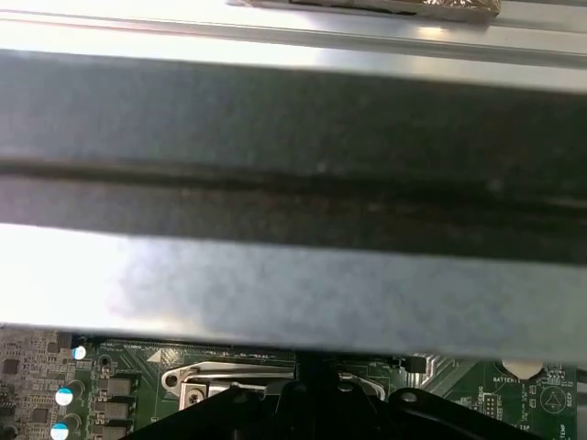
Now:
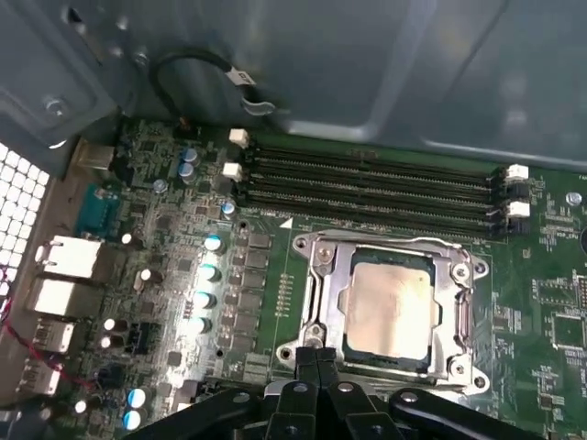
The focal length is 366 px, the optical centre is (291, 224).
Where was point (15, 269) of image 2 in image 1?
out of view
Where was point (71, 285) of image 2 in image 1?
out of view
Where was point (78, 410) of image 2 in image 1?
out of view
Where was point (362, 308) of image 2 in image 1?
out of view
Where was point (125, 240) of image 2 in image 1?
out of view
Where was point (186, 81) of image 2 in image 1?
out of view
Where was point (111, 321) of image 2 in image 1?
out of view
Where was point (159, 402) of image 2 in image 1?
out of view
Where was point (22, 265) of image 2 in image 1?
out of view
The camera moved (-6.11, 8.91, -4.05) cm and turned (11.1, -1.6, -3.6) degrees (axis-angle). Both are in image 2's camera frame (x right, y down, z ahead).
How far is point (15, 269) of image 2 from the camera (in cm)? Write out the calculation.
In image 1: out of view, so can't triangulate
Estimated depth: about 15.0 cm
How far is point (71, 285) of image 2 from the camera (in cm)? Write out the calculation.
In image 1: out of view, so can't triangulate
Estimated depth: about 15.9 cm
